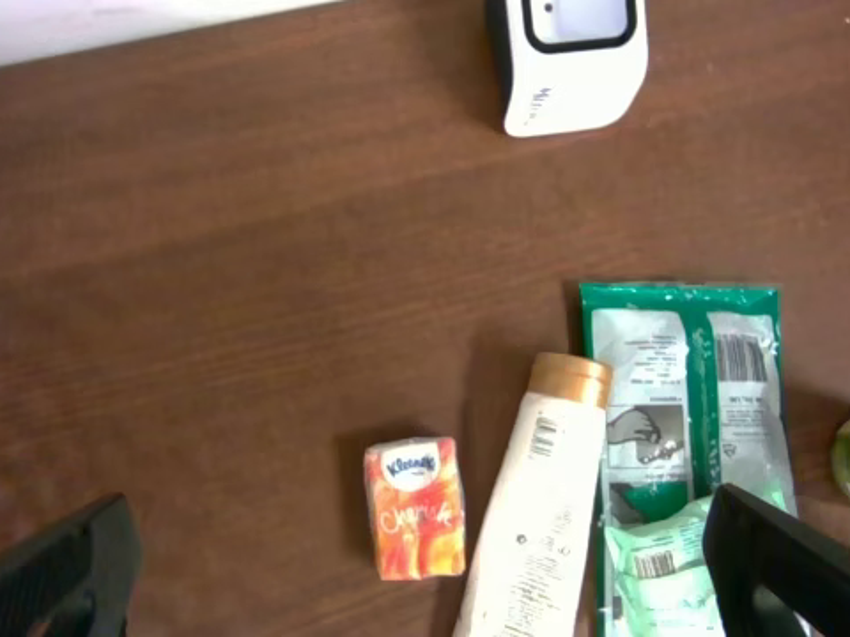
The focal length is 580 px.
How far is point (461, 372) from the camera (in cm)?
37.7
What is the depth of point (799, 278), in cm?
41.1
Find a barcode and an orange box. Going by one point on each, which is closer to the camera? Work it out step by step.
Barcode: pixel (739, 356), depth ≈ 37.7 cm
Orange box: pixel (413, 483), depth ≈ 33.6 cm
Compare the depths: 33.6 < 37.7
Closer: orange box
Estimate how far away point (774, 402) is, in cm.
37.7
